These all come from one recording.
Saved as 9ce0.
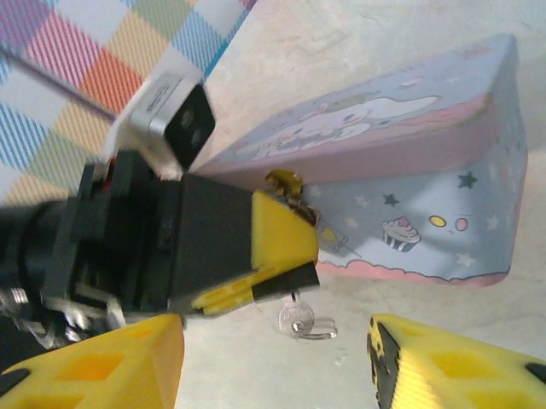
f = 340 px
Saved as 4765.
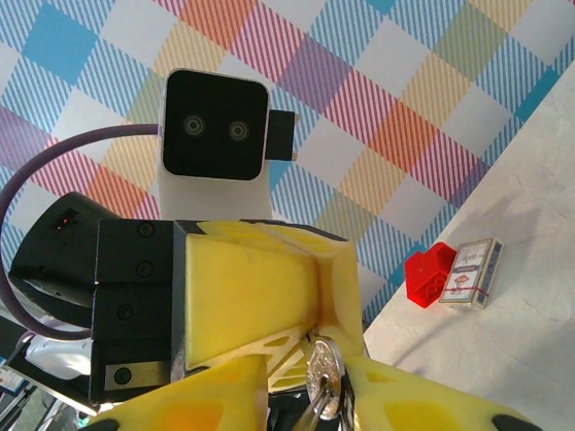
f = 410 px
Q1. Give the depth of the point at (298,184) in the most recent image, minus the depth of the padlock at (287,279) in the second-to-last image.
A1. 520 mm

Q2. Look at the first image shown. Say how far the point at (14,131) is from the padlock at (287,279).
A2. 613 mm

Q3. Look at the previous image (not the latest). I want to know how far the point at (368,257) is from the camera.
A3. 170 mm

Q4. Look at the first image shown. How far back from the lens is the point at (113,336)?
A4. 77 mm

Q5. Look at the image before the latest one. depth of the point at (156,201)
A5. 157 mm

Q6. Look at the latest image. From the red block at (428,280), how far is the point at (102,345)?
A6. 459 mm

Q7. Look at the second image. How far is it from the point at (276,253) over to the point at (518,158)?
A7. 563 mm

